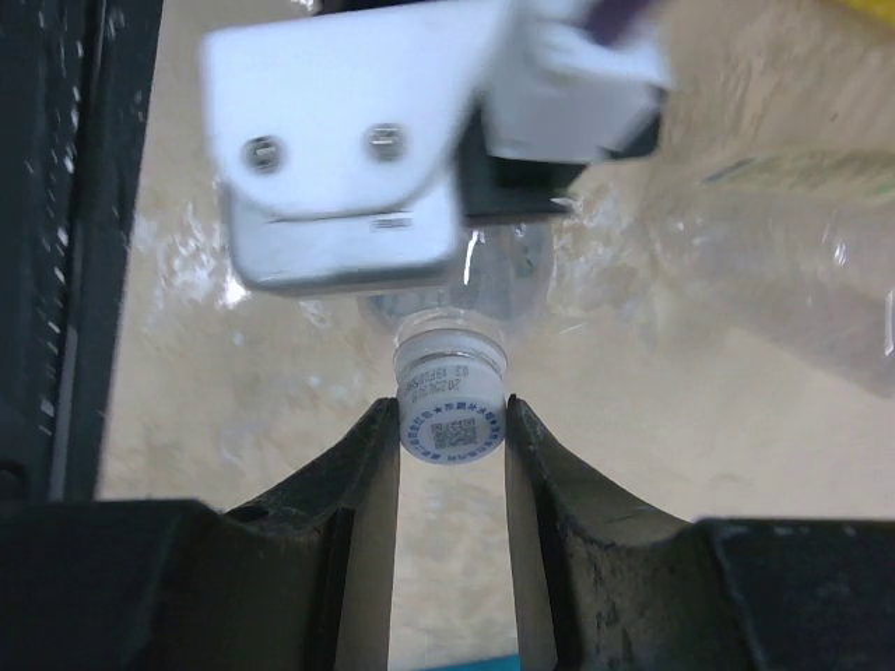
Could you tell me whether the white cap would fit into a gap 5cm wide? yep
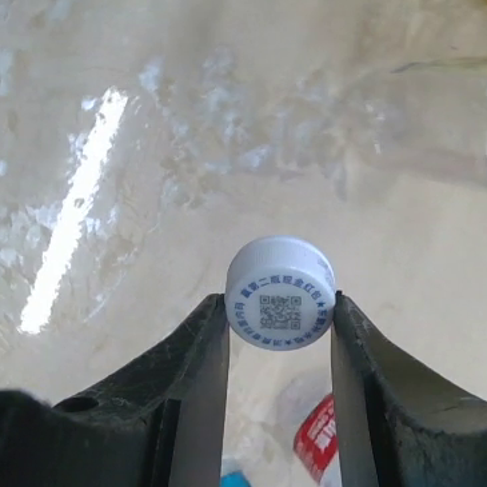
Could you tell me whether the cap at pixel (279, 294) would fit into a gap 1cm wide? nope
